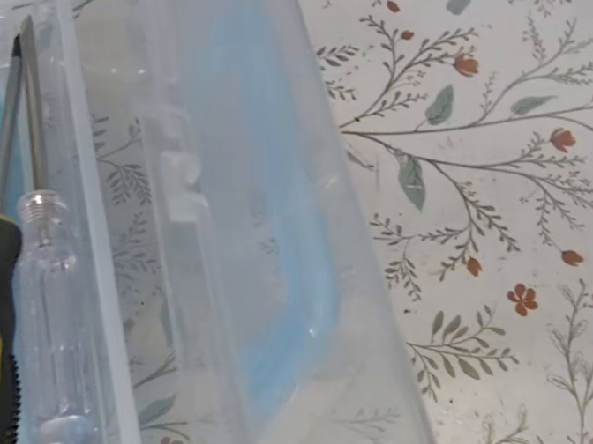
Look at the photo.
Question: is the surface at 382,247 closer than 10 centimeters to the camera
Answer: no

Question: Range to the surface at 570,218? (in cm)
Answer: 36.1 centimeters

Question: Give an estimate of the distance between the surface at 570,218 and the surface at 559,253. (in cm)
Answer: 2.3 centimeters

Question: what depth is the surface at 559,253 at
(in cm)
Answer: 35.0 centimeters

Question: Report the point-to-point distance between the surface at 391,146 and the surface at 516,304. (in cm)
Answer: 11.5 centimeters

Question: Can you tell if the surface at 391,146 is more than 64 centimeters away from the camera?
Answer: no

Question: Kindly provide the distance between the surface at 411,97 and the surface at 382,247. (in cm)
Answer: 10.1 centimeters

